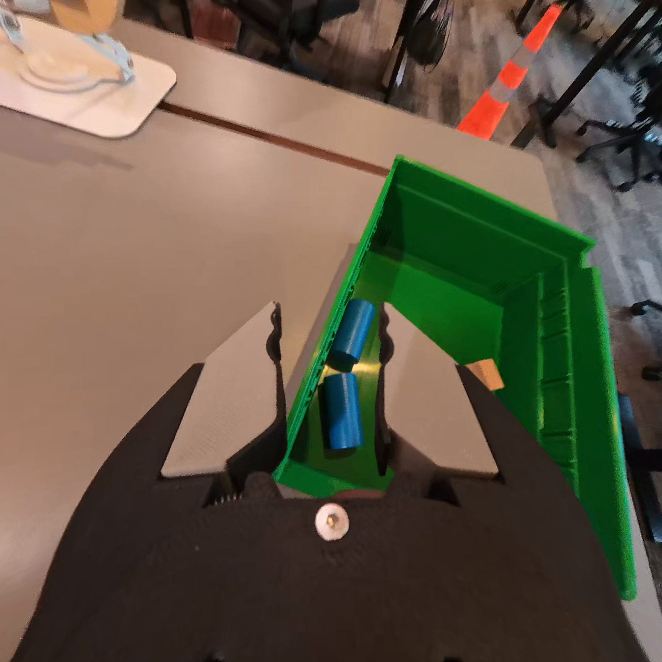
Q: i need the depth for pixel x=43, y=125
A) 32 centimeters
B) 15 centimeters
C) 7 centimeters
A: A)
Q: Is it more than 20 centimeters from the camera to pixel x=181, y=105?
A) No
B) Yes
A: B)
Q: how far away is pixel x=2, y=186 from pixel x=20, y=132
A) 4 centimeters
B) 8 centimeters
C) 17 centimeters
A: B)
Q: Work out which of pixel x=229, y=486 and pixel x=371, y=32 is closer to the camera.
A) pixel x=229, y=486
B) pixel x=371, y=32
A: A)
Q: Say the depth of pixel x=114, y=243.
A) 28 centimeters
B) 57 centimeters
A: A)
